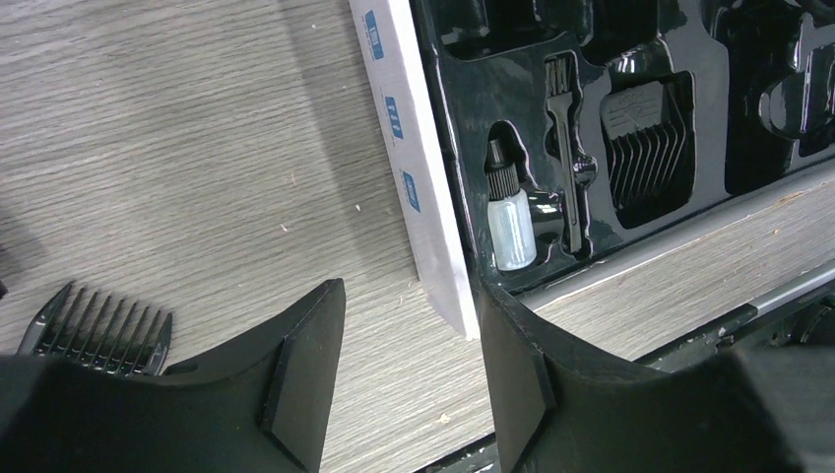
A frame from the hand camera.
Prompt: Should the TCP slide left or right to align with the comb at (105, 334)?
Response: Left.

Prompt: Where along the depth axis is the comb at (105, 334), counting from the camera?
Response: 0.171 m.

